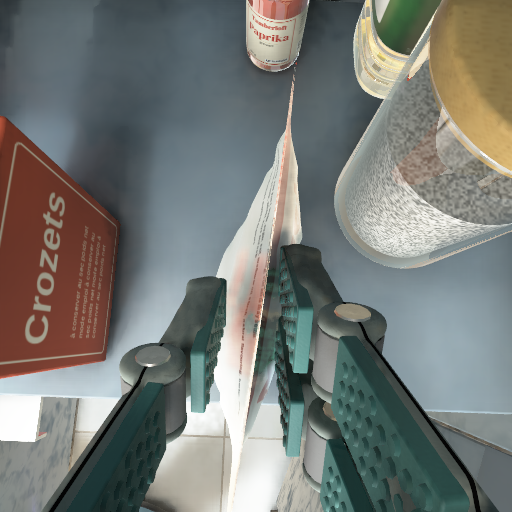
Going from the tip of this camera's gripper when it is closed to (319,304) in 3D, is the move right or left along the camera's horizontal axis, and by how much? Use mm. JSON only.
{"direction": "right", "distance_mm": 17}

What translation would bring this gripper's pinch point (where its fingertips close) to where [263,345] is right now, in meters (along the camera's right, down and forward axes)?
(0.004, 0.007, 0.006)

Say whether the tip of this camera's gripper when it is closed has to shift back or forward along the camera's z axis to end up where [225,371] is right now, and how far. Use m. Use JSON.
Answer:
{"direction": "forward", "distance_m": 0.024}

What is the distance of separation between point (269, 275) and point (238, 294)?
25mm

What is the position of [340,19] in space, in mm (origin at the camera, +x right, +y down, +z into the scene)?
(71, -199, 342)

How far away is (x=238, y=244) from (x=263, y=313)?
0.058m

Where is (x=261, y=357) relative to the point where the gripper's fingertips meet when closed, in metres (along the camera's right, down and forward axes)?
(0.003, 0.011, 0.005)

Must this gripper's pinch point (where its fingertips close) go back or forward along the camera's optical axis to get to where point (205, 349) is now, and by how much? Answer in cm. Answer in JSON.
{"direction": "back", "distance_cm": 3.0}

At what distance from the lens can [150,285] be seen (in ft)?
0.964

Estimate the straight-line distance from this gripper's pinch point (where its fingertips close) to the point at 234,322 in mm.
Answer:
24

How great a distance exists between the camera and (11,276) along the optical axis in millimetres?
164

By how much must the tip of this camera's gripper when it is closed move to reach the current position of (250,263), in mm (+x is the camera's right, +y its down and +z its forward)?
(0, -19, 25)

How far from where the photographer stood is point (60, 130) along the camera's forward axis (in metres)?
0.315

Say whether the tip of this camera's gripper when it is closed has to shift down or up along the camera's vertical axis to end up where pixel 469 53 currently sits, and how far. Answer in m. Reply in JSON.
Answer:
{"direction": "up", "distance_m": 0.088}

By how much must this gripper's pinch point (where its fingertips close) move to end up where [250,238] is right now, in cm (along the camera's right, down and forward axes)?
(-0.1, -2.9, 3.4)

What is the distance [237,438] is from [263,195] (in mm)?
89

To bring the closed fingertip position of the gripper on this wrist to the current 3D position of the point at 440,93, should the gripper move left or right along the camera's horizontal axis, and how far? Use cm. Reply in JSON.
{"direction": "right", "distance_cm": 6.7}

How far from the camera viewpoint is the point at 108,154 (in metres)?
0.313

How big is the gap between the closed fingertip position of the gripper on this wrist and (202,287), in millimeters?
20

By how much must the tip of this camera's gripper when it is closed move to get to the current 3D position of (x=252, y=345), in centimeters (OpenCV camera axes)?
(0.1, 0.7, 0.4)
